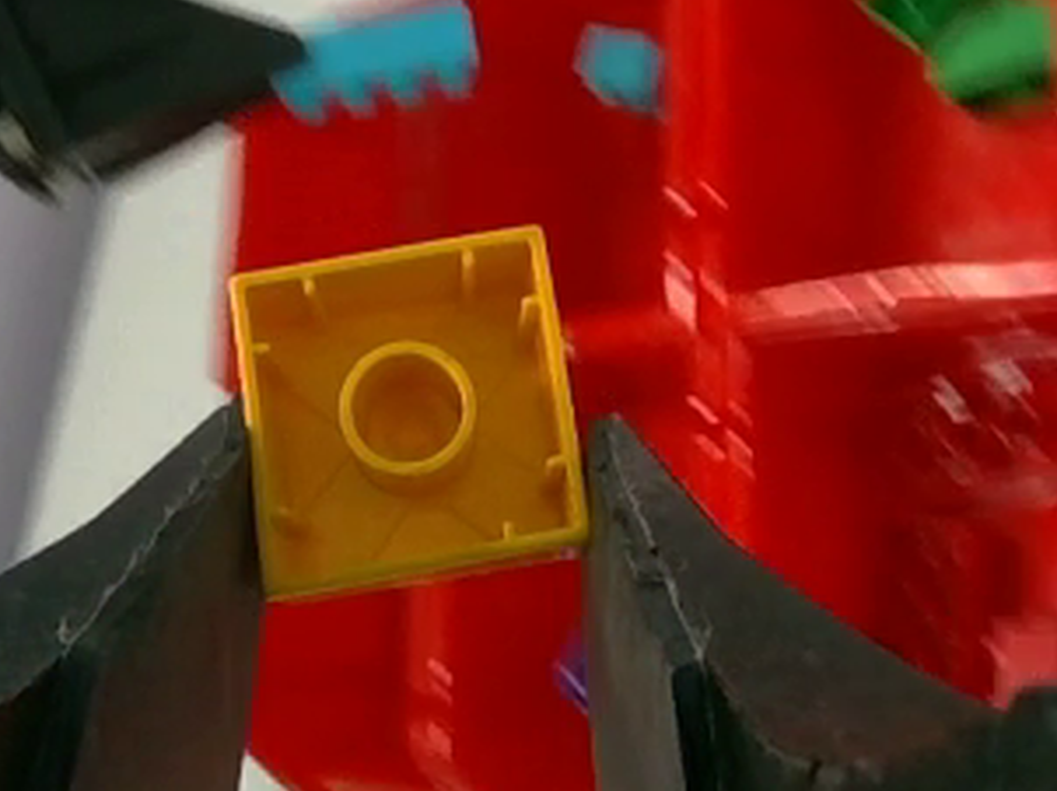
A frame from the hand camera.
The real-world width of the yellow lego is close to 3 cm.
